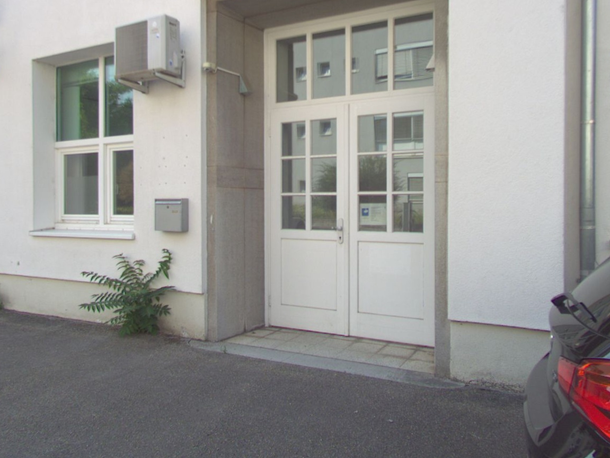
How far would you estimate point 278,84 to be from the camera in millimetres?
5731

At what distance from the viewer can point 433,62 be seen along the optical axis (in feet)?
14.8

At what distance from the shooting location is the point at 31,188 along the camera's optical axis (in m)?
6.35

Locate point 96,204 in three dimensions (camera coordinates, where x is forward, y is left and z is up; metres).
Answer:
(6.33, 2.56, 0.29)

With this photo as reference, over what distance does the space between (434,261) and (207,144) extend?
2432mm

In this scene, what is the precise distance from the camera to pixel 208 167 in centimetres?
517

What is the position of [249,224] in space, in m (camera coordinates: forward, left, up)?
(5.59, 0.60, 0.05)

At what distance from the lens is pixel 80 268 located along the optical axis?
5987 mm

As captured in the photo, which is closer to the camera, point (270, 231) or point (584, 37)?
point (584, 37)

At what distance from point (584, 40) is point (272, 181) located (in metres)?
3.14

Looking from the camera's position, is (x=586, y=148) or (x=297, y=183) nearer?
(x=586, y=148)

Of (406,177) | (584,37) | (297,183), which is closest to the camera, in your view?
(584,37)

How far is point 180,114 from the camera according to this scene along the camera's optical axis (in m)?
5.19

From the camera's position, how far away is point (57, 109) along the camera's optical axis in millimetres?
6643

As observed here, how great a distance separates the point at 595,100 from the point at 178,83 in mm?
3677

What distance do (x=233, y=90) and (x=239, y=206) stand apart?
1157 mm

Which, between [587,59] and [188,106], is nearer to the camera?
[587,59]

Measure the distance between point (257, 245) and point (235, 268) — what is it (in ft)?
1.54

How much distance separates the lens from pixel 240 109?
5384 mm

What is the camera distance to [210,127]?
5.16m

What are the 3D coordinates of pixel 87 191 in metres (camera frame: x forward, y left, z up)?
(6.46, 2.73, 0.45)

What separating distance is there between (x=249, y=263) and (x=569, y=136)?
3.21 m

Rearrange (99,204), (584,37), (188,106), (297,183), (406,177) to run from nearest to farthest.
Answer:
(584,37) < (188,106) < (99,204) < (297,183) < (406,177)
